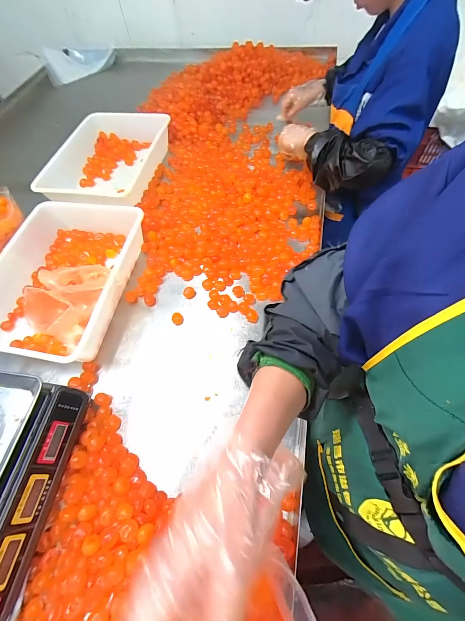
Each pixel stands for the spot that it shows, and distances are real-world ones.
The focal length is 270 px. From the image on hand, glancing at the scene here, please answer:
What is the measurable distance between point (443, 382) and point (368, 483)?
200 mm

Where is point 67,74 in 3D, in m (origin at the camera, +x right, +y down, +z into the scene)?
(-0.777, -1.108, 1.263)

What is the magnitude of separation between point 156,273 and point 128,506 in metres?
0.48

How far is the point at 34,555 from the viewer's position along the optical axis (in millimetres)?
433

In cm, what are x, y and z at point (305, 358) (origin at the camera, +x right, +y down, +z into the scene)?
(7.6, 5.0, 27.9)

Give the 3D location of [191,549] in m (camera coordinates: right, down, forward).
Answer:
(-0.028, 0.161, 0.181)

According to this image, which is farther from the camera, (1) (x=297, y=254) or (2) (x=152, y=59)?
(2) (x=152, y=59)

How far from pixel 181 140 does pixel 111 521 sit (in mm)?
1080

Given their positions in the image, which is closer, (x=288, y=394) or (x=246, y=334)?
(x=288, y=394)

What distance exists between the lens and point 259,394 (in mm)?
265

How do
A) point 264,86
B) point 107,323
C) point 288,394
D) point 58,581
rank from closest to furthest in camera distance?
point 288,394 → point 58,581 → point 107,323 → point 264,86

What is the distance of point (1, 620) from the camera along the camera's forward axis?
372 mm

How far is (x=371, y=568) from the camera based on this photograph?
393 millimetres

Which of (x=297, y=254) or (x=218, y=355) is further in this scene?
(x=297, y=254)

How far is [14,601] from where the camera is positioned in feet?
1.27

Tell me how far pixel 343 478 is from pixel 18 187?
1.21 m

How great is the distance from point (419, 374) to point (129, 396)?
1.721ft

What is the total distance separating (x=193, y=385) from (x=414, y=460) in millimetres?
404

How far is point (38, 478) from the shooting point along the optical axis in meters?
0.43

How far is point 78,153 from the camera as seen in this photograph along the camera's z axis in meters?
0.89

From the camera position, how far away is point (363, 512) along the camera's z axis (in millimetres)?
319

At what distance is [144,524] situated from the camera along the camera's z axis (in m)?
0.42

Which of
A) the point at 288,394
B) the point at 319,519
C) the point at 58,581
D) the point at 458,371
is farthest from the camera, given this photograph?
the point at 319,519
